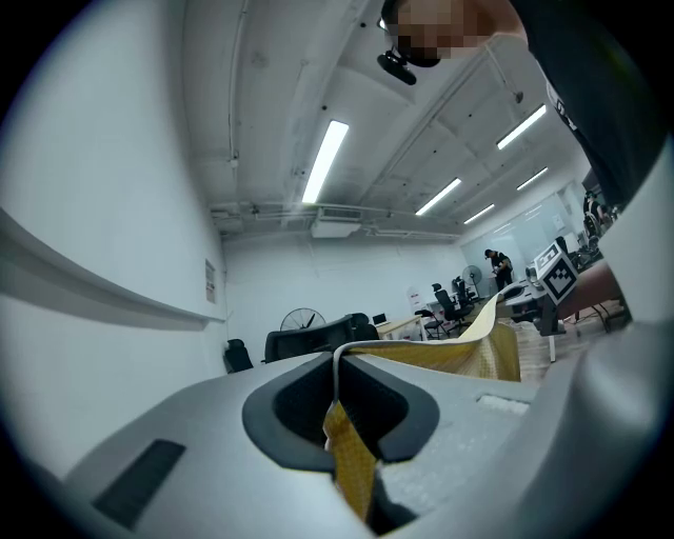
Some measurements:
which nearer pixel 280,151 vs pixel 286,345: pixel 286,345
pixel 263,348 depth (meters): 2.40
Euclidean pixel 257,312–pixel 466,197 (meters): 7.09
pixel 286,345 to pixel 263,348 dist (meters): 2.43
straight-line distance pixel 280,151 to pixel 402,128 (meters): 1.94
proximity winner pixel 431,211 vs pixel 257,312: pixel 257,312
